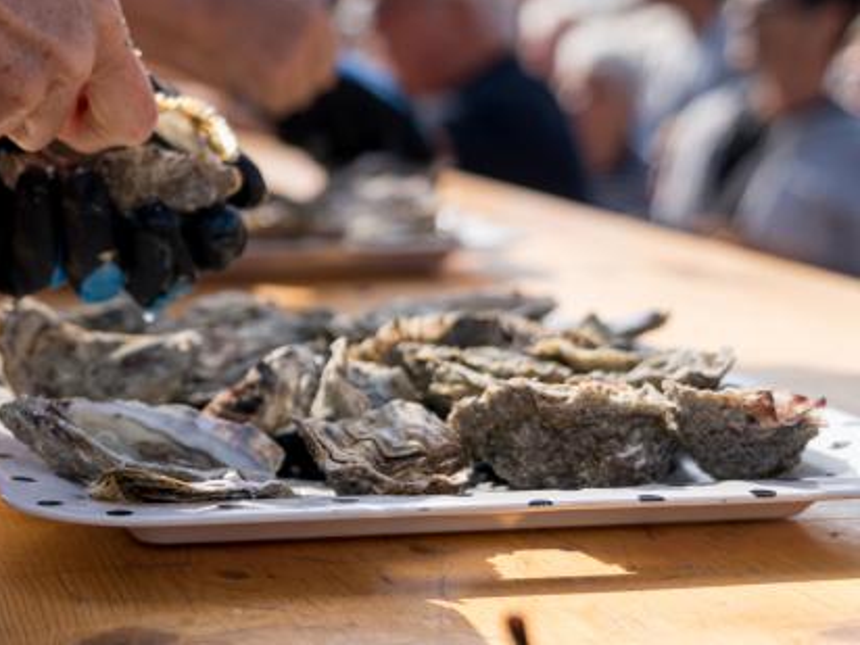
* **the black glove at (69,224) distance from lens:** 125 cm
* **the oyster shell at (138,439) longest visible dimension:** 12 cm
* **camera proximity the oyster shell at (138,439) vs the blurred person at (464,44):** The oyster shell
